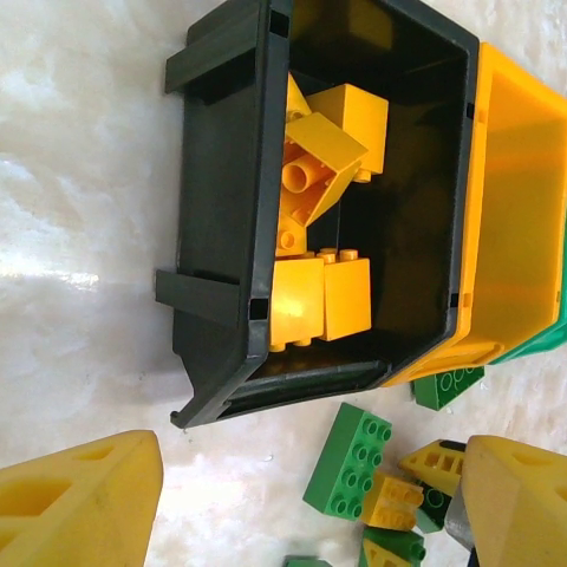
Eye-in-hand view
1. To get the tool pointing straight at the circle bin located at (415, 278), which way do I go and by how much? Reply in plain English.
No circle bin in view, so I can't say.
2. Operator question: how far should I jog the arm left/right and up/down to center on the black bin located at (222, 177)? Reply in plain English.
About 3.4 centimetres to the left and 3.2 centimetres up.
